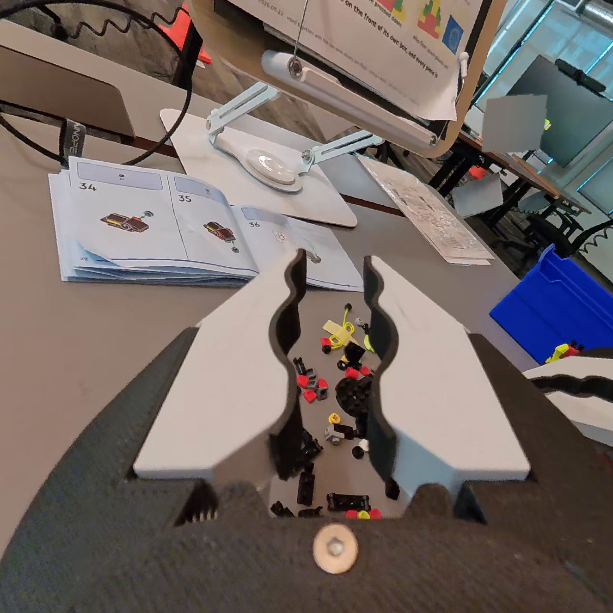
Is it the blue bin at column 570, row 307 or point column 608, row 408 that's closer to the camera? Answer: Point column 608, row 408.
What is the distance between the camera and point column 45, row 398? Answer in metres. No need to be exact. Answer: 0.19m.
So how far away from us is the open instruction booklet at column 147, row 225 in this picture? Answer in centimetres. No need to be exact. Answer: 27cm.
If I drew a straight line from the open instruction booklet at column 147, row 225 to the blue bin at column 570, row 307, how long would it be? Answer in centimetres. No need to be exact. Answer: 48cm.
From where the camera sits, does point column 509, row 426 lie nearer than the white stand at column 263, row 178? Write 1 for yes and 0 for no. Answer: 1
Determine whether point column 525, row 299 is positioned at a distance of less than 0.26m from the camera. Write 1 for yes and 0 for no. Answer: 0
